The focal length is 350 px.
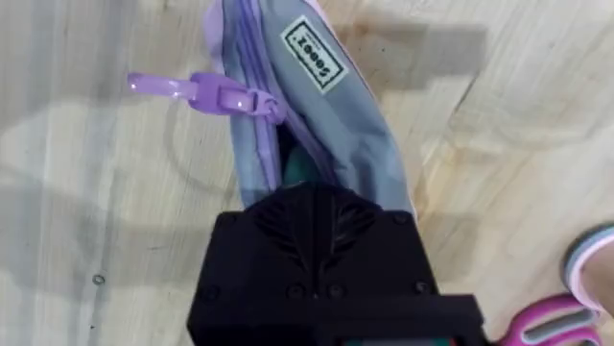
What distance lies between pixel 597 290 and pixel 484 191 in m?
0.111

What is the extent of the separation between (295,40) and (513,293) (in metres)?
0.282

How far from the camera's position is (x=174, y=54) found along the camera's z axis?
0.808 feet

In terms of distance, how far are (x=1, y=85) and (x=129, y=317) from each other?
23.6 centimetres

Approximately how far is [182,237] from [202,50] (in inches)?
6.35

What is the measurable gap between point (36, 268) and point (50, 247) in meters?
0.033

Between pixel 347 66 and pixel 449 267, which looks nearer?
pixel 347 66

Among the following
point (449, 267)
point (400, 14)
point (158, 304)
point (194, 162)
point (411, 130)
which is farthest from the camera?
point (158, 304)

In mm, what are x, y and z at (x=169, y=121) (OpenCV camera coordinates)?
(-108, -35, 267)

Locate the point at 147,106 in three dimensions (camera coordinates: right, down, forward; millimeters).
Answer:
(-123, -46, 263)

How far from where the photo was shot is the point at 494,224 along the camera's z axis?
282 mm

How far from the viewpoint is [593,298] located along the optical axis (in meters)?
0.277

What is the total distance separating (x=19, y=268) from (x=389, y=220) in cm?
37.4

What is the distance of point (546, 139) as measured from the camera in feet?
0.828

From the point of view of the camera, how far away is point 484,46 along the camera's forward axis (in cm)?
23.1

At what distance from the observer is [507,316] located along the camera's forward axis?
0.318 metres

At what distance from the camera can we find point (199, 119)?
0.264 meters

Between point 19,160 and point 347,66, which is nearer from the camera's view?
point 347,66

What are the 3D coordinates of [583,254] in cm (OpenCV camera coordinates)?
(20.9, 6.6, 26.9)

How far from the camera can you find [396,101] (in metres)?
0.248

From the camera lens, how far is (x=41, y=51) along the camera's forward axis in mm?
251

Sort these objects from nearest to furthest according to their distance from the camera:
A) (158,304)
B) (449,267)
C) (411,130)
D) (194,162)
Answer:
(411,130) < (194,162) < (449,267) < (158,304)
